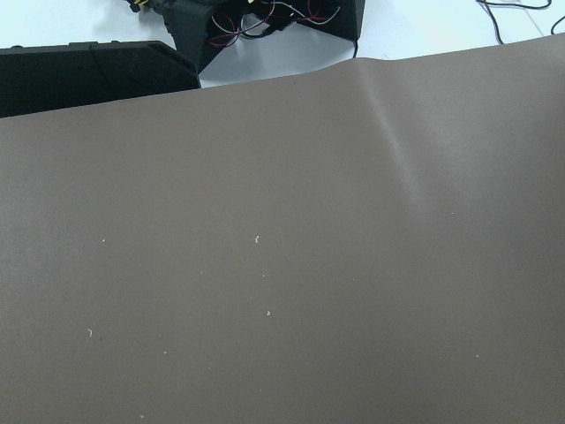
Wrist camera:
Depth to pixel 445,350, please.
[A] 117.9 cm
[B] 34.1 cm
[C] 63.4 cm
[B]
Pixel 313,367 — depth?
[A] 11.1 cm
[B] 19.4 cm
[C] 33.8 cm
[D] 58.9 cm
[C]
Which one is less deep in the scene, pixel 325,29 or pixel 535,314?
[A] pixel 535,314
[B] pixel 325,29
[A]
please estimate depth for pixel 30,29
[A] 18.8 cm
[B] 68.9 cm
[C] 36.0 cm
[B]
Is pixel 431,66 out past 70 cm from the camera?
[A] Yes
[B] No
[B]
Estimate depth: pixel 351,152.
[A] 43.5 cm
[B] 13.0 cm
[C] 23.8 cm
[D] 7.1 cm
[A]
Work out how far pixel 445,350 is from pixel 313,367.
[A] 7.6 cm
[B] 11.0 cm
[C] 3.5 cm
[D] 5.2 cm
[B]
